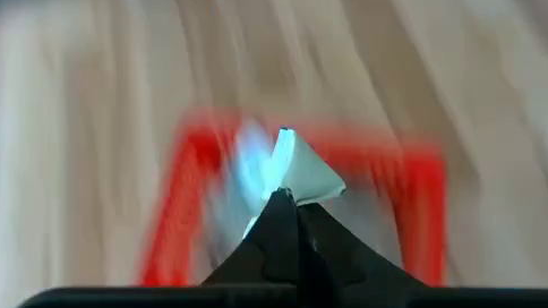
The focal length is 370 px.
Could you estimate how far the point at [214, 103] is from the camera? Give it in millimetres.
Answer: ~282 millimetres
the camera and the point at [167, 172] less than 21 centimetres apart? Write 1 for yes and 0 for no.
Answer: 0
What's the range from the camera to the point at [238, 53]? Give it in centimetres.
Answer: ~29.5 centimetres
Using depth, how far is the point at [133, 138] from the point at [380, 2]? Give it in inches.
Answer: ~8.9 inches
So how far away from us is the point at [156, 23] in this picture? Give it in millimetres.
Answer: ~315 millimetres
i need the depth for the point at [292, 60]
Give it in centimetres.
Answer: ~28.8 centimetres
